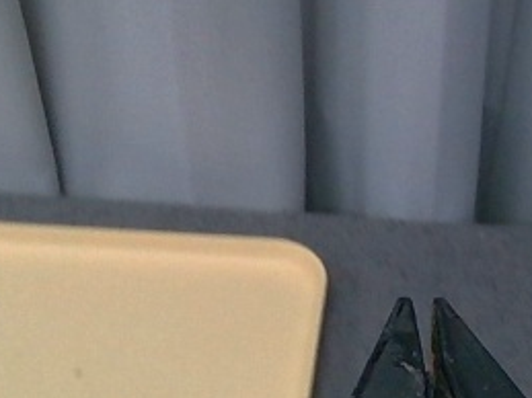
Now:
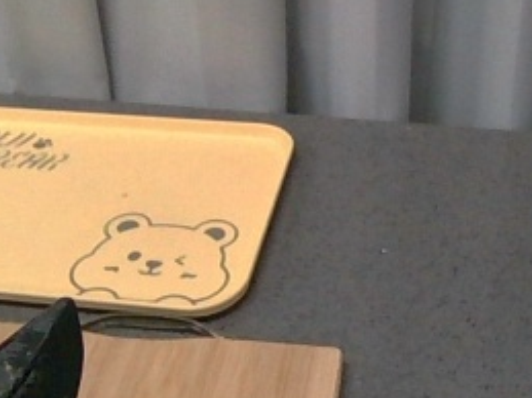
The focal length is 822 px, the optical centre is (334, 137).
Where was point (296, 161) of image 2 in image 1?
[332, 299]
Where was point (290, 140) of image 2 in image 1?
[321, 266]
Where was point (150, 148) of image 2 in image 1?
[116, 280]
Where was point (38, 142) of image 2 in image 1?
out of view
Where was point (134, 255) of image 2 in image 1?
out of view
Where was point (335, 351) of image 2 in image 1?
out of view
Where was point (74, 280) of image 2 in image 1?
out of view
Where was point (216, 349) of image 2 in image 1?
out of view
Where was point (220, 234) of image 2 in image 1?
out of view
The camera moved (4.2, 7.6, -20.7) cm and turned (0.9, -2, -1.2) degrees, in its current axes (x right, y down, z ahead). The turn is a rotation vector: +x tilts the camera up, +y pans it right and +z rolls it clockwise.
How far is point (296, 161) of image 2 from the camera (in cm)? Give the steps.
Match in image 1: (332, 299)
Lens distortion: small
Corrected for the turn = (332, 299) rotated by (-0.9, 2, 1.2) degrees = (357, 313)
Parallax in y = 313 − 161 = 152 px
Pixels from centre = 313 − 137 = 176 px
Depth = (focal length × move down − pixels from centre × move ahead) / parallax = (822 × 7.6 − 176 × (-20.7)) / 152 = (6247.2 − (-3643.2)) / 152 = 9890.4 / 152 = 65.1 cm
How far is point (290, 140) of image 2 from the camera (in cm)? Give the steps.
Match in image 1: (321, 266)
Lens distortion: small
Corrected for the turn = (321, 266) rotated by (-0.9, 2, 1.2) degrees = (347, 279)
Parallax in y = 279 − 140 = 139 px
Pixels from centre = 279 − 137 = 142 px
Depth = (focal length × move down − pixels from centre × move ahead) / parallax = (822 × 7.6 − 142 × (-20.7)) / 139 = (6247.2 − (-2939.4)) / 139 = 9186.6 / 139 = 66.1 cm
